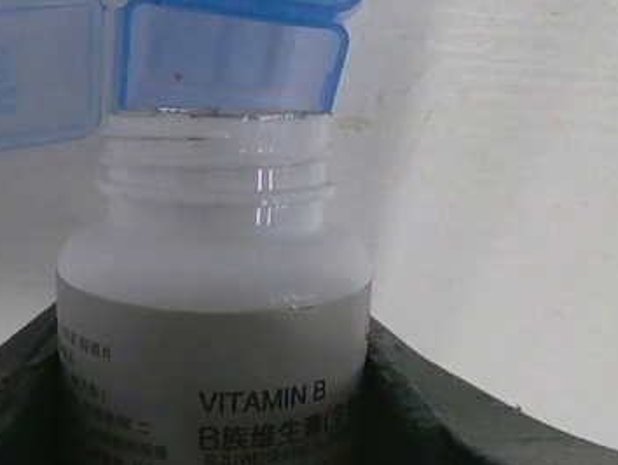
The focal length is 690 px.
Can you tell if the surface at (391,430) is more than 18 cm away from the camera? nope
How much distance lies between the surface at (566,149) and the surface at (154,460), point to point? 11.9 cm
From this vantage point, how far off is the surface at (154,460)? 9.2 cm
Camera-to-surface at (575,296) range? 19.9 cm
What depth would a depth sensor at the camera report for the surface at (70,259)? 9.7 cm
